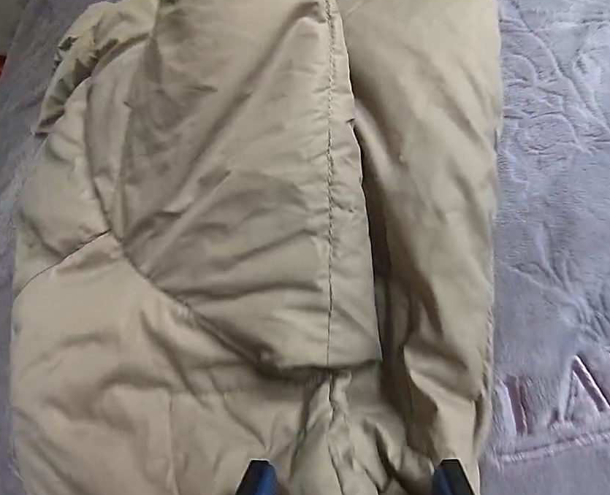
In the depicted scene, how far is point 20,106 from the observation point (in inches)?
31.91

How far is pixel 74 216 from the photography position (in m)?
0.204

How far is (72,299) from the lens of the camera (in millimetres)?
186

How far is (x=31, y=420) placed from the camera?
0.165 metres

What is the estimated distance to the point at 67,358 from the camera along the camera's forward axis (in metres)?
0.174
